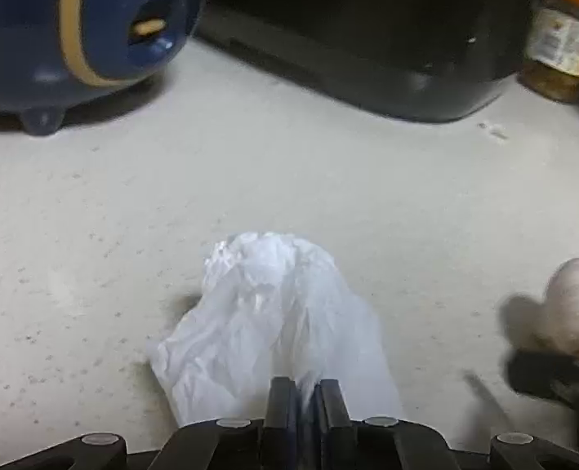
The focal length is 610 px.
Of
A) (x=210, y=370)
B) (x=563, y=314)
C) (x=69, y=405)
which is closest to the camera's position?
(x=210, y=370)

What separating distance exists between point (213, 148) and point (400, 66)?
0.148m

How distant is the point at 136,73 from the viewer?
0.355 m

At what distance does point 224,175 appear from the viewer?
14.05 inches

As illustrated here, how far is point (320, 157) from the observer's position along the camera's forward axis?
0.393m

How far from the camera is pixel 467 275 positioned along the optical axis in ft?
1.043

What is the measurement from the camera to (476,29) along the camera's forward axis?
1.330 ft

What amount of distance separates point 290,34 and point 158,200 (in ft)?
0.638

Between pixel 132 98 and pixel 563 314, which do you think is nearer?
pixel 563 314

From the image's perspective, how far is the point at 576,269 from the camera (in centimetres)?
25.8

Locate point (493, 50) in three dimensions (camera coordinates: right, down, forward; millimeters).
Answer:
(154, -140, 428)

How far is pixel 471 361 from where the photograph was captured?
0.873 feet

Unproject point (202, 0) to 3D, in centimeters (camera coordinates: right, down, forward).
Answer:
(-5.8, -15.4, 37.8)

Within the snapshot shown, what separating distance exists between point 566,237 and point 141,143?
10.96 inches

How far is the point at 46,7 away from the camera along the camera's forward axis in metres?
0.287

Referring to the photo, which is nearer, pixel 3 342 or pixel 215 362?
pixel 215 362

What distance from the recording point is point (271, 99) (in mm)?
452

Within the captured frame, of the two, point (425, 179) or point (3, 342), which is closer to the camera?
point (3, 342)

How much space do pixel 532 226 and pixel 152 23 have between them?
0.268m

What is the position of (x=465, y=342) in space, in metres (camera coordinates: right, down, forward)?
(0.083, 0.050, 0.276)

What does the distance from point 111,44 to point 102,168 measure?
72 mm

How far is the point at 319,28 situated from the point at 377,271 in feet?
0.698

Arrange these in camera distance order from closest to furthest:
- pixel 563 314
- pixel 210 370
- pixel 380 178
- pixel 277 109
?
pixel 210 370 < pixel 563 314 < pixel 380 178 < pixel 277 109
